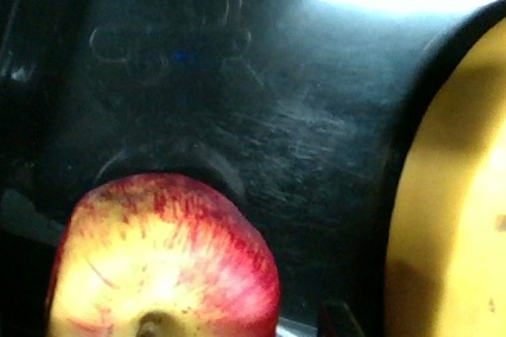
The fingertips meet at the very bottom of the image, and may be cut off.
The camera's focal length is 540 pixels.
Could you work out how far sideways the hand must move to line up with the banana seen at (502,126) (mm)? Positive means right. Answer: +101
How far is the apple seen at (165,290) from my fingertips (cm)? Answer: 3.7
